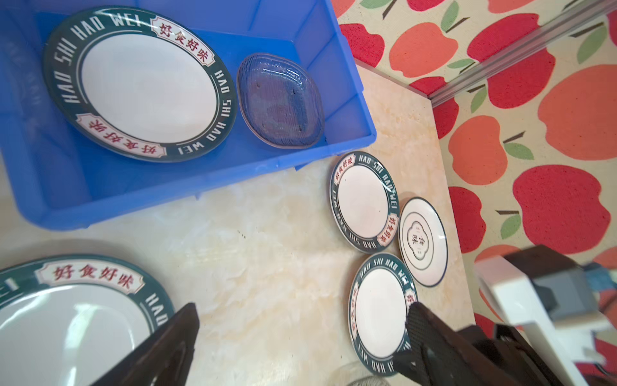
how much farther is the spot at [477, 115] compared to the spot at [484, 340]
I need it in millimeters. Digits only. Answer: 446
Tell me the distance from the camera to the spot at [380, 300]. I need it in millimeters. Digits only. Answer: 389
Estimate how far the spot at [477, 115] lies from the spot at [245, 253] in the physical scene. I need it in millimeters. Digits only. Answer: 727
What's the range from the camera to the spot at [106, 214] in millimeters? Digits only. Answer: 151
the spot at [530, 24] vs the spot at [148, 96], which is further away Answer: spot at [530, 24]
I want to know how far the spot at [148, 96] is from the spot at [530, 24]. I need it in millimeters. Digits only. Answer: 791
